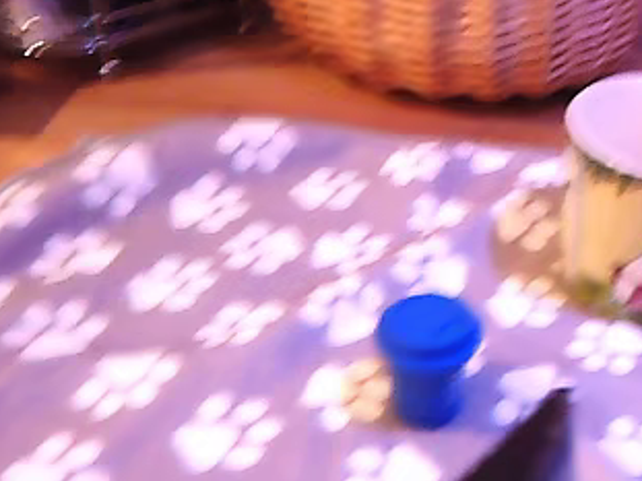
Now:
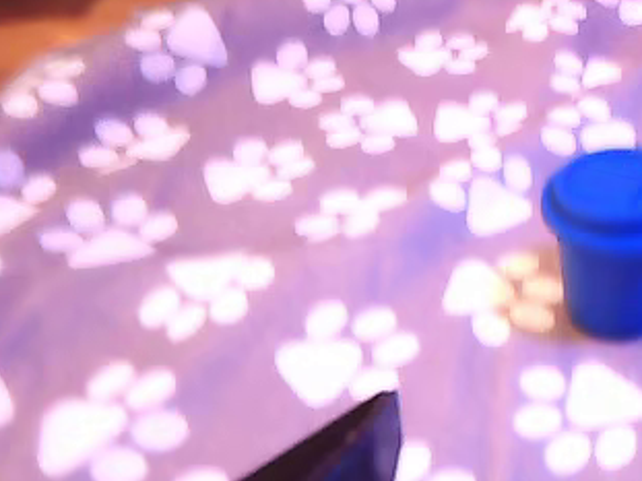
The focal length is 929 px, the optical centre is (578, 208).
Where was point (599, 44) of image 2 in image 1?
[452, 189]
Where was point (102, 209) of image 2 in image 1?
[49, 312]
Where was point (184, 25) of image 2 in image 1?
[122, 158]
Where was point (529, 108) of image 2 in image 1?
[389, 241]
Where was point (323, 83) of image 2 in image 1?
[228, 212]
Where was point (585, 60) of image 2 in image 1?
[439, 202]
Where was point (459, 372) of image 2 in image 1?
[307, 449]
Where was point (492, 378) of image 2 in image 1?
[329, 455]
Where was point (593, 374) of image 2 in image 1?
[403, 454]
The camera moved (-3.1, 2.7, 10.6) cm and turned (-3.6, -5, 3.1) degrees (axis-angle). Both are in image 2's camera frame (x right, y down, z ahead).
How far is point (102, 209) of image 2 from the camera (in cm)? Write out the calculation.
Match in image 1: (49, 312)
Lens distortion: small
Without the rotation = (49, 312) rotated by (3.6, 5, -3.1) degrees = (159, 275)
Disparity in y = 275 − 209 = 66 px
Pixels from centre = 275 − 208 = 67 px
Depth = (focal length × move down − pixels from centre × move ahead) ÷ disparity = (929 × 2.7 − 67 × 10.6) ÷ 66 = (2508.3 − 710.2) ÷ 66 = 1798.1 ÷ 66 = 27.2 cm
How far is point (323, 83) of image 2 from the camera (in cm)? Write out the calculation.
Match in image 1: (228, 212)
Lens distortion: small
Without the rotation = (228, 212) rotated by (3.6, 5, -3.1) degrees = (317, 171)
Disparity in y = 171 − 83 = 88 px
Pixels from centre = 171 − 208 = -37 px
Depth = (focal length × move down − pixels from centre × move ahead) ÷ disparity = (929 × 2.7 − (-37) × 10.6) ÷ 88 = (2508.3 − (-392.2)) ÷ 88 = 2900.5 ÷ 88 = 33.0 cm
